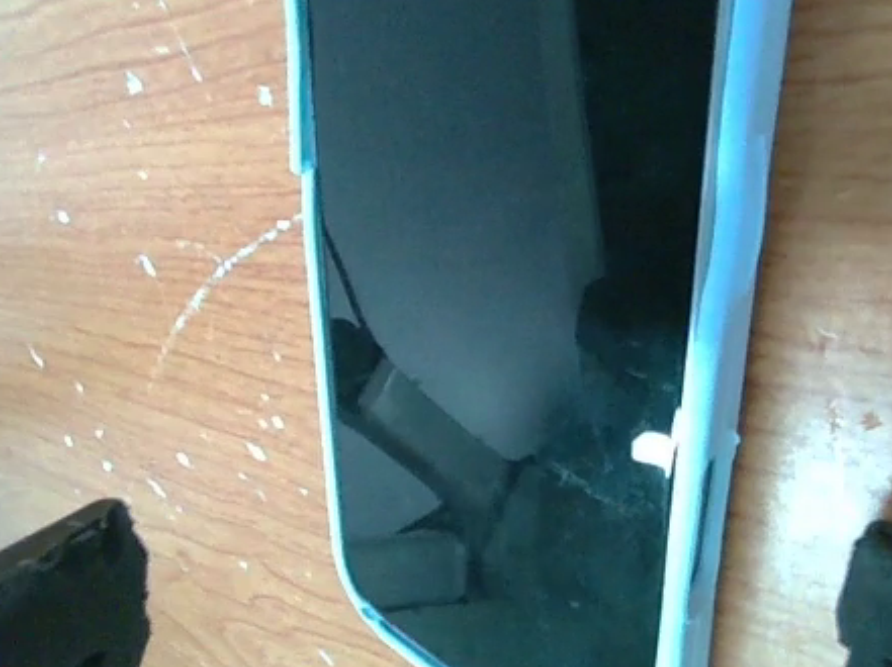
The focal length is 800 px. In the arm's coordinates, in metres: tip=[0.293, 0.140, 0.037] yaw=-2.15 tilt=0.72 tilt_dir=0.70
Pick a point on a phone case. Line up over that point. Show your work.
Phone case: pixel (727, 298)
Going straight down, the gripper lands at: (575, 486)
Error right in the image ≈ 0.019 m
Error up in the image ≈ 0.031 m
Image right, in the arm's axes = (cos(yaw), sin(yaw)) = (cos(-2.15), sin(-2.15)) = (-0.547, -0.837)
Image up, in the arm's axes = (-sin(yaw), cos(yaw)) = (0.837, -0.547)
Move = error right × image right + error up × image up = 0.019 × (-0.547, -0.837) + 0.031 × (0.837, -0.547) = (0.016, -0.033) m
Target = tip + move = (0.293, 0.140) + (0.016, -0.033) = (0.309, 0.107) m
Length of the move = √(0.016² + (-0.033)²) = 0.037 m
Lined up before moving (within 0.02 m)? 0.037 ≥ 0.02, so no
